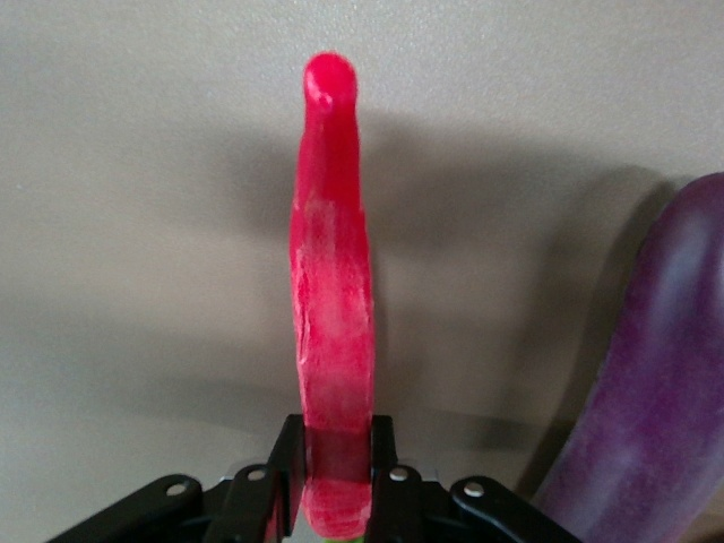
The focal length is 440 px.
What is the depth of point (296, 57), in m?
0.122
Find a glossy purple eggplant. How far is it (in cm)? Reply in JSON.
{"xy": [637, 470], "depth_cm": 12.9}
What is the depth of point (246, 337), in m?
0.157
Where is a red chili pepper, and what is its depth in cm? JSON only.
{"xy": [328, 236], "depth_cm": 11.5}
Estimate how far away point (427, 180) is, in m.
0.132
